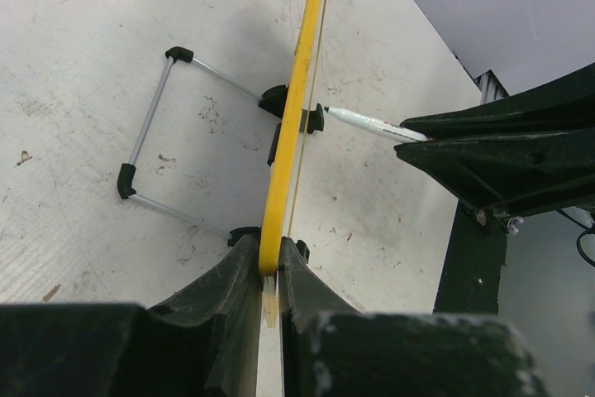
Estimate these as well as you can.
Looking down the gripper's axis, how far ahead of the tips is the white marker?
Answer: 0.108 meters
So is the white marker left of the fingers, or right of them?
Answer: Right
